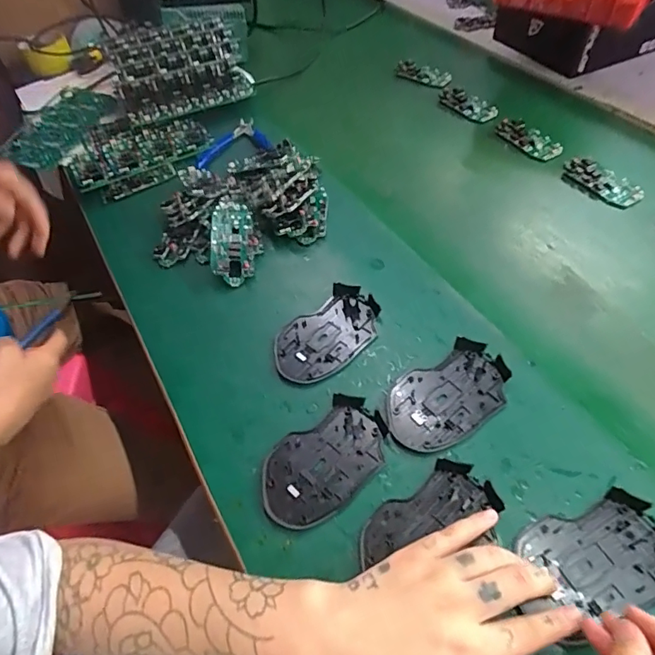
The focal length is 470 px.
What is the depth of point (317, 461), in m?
0.38
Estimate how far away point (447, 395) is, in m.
0.40
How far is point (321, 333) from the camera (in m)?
0.45
